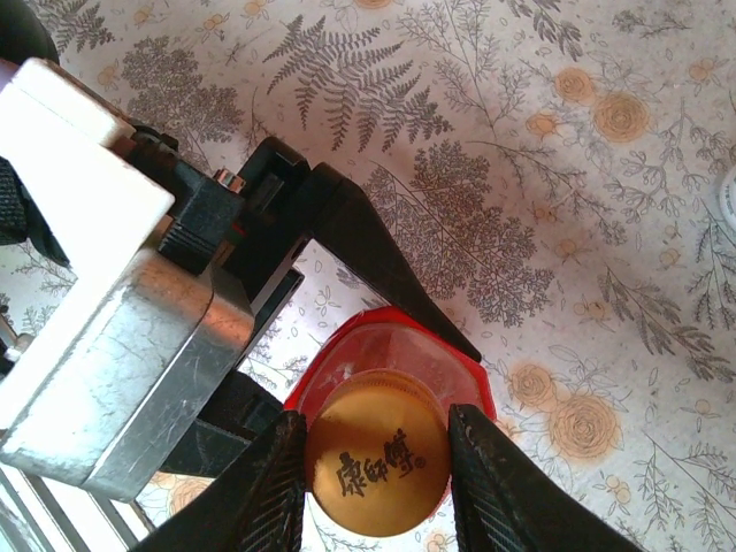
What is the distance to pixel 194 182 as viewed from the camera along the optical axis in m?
0.080

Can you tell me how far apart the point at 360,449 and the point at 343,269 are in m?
0.237

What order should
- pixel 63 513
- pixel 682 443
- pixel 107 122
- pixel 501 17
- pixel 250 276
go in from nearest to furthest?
pixel 107 122 → pixel 250 276 → pixel 682 443 → pixel 63 513 → pixel 501 17

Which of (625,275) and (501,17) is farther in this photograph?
(501,17)

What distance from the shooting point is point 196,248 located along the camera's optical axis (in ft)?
0.266

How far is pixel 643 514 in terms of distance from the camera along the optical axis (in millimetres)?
280

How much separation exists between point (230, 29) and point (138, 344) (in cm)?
36.5

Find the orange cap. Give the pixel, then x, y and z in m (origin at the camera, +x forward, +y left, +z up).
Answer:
(377, 466), at (0.087, -0.002, -0.036)

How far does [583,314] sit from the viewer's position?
0.302 m

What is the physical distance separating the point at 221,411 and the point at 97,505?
24.2 centimetres

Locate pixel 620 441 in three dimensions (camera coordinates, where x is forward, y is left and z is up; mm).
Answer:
(288, -163, -104)

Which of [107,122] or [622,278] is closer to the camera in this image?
[107,122]

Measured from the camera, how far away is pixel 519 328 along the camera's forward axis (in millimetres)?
304

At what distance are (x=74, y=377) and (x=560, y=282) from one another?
0.972 ft

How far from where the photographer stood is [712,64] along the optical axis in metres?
0.321

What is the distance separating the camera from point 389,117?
0.336m

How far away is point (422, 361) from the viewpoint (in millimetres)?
126

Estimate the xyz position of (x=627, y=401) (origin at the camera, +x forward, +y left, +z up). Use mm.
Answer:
(292, -169, -80)
